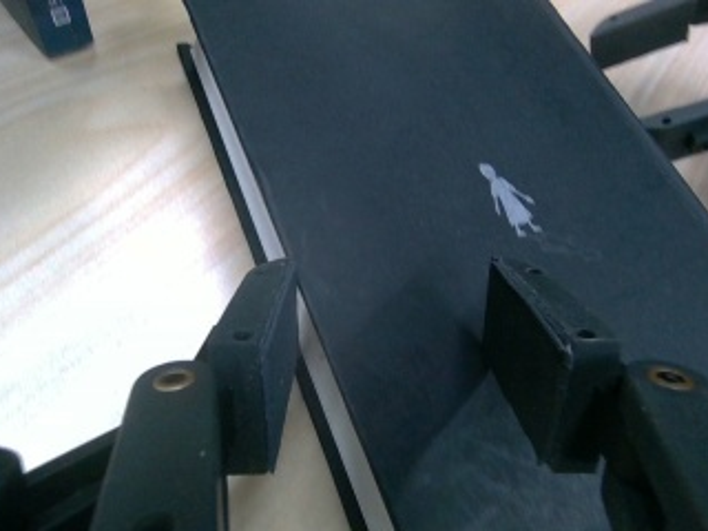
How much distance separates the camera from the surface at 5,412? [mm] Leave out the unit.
110
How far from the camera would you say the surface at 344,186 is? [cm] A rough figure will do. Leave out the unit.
13
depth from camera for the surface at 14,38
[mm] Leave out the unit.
155
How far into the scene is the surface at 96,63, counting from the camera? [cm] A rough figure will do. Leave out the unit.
16
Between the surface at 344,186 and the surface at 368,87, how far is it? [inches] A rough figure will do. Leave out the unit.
2
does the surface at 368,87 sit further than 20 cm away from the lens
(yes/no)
No
